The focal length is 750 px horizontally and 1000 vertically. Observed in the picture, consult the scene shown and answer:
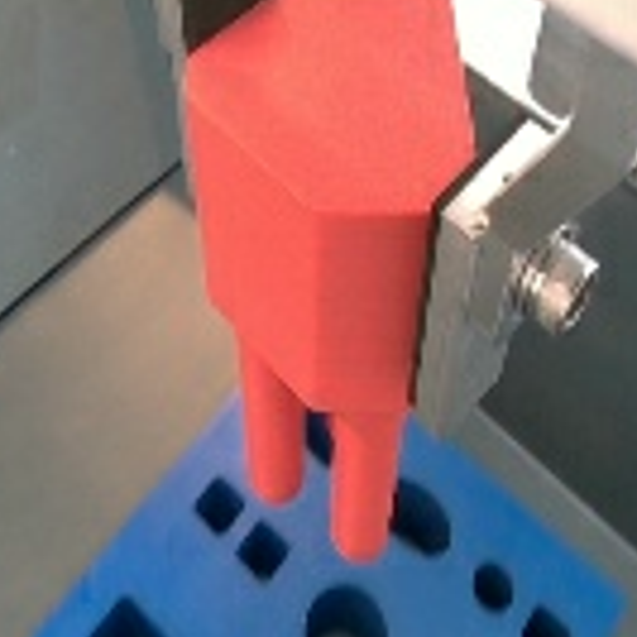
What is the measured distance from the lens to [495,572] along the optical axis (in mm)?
405

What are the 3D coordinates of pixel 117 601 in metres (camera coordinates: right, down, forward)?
(-0.106, 0.111, 0.380)

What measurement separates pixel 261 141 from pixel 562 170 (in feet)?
0.154

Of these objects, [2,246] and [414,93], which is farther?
[2,246]

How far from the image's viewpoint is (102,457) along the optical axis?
478mm

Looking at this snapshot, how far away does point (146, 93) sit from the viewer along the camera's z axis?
0.599 m

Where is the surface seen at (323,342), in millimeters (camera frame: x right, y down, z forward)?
(1, 3, 133)

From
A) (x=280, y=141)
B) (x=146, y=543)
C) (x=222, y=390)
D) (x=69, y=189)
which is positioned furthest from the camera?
(x=69, y=189)

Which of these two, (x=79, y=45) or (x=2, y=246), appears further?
(x=79, y=45)

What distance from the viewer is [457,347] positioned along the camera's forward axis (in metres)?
0.123

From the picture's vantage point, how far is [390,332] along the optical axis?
131 millimetres

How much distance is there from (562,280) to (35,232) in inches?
19.66

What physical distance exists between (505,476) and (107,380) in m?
0.270

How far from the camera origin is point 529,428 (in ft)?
1.601

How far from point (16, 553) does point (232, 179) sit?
0.378m

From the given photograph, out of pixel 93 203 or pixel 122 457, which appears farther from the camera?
pixel 93 203

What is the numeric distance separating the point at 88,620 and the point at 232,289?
0.910 feet

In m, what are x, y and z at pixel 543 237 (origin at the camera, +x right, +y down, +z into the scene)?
(0.032, -0.009, 0.109)

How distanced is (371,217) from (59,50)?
50.9cm

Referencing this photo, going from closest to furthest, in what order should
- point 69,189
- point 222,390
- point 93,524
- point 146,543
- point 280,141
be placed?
point 280,141
point 146,543
point 93,524
point 222,390
point 69,189

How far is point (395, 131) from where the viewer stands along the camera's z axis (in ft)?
0.404

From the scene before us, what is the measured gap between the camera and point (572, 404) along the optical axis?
0.461m

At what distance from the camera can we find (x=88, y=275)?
551 millimetres
